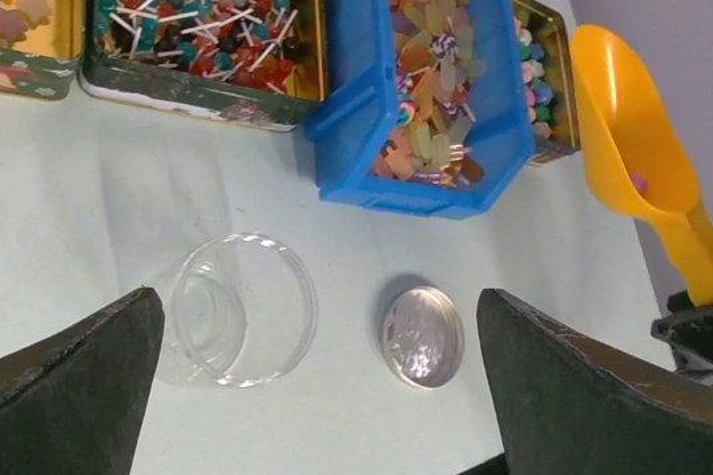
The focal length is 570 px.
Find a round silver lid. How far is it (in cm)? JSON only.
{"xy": [423, 330], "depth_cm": 49.6}
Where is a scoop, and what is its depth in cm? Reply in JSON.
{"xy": [641, 180], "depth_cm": 33.3}
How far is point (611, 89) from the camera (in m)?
0.330
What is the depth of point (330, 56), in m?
0.462
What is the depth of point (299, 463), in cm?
40.9
